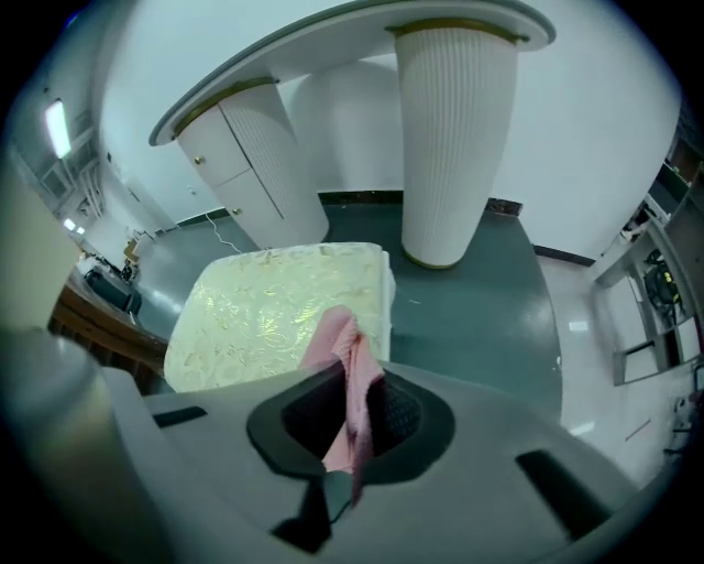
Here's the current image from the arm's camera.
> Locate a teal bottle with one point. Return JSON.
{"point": null}
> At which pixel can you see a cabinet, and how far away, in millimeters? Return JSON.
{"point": [259, 155], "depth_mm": 413}
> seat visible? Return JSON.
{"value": true}
